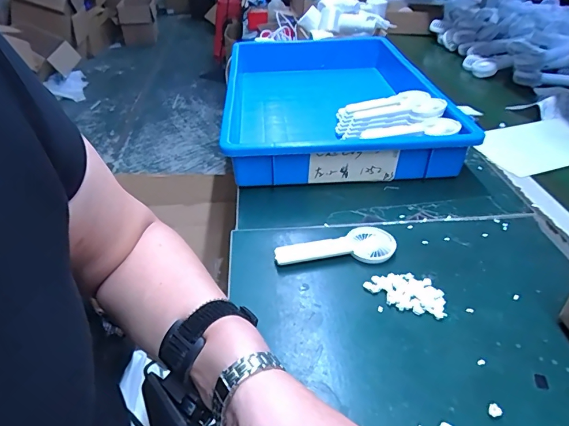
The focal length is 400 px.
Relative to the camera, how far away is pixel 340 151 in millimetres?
564

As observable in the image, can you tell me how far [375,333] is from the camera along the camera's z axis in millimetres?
399

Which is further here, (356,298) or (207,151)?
(207,151)

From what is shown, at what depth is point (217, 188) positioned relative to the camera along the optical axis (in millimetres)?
1166

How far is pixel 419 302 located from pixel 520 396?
115 millimetres

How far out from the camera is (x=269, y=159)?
0.568 m

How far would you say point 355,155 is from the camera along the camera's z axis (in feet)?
1.909

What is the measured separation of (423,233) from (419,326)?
15.2cm

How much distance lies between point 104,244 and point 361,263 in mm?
285

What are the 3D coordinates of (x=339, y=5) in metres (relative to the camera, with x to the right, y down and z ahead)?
(0.148, -0.560, 1.092)

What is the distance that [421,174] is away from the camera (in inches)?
24.05

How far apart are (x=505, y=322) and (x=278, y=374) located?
11.32 inches

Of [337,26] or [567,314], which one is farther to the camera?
[337,26]

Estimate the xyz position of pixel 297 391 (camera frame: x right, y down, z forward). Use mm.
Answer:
(7, 100, 227)

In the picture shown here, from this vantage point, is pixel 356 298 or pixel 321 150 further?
pixel 321 150

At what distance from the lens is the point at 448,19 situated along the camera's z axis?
1.327 meters

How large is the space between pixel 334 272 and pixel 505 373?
0.625 ft

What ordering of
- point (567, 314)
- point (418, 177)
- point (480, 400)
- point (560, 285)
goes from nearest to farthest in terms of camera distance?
1. point (480, 400)
2. point (567, 314)
3. point (560, 285)
4. point (418, 177)

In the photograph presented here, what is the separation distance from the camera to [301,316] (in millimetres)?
414

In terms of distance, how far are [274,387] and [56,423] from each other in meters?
0.140

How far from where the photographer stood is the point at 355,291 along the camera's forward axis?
0.443 m

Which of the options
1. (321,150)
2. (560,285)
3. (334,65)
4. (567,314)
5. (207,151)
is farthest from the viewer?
(207,151)

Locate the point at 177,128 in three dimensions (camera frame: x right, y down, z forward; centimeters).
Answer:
(-72.4, -57.3, 271.6)
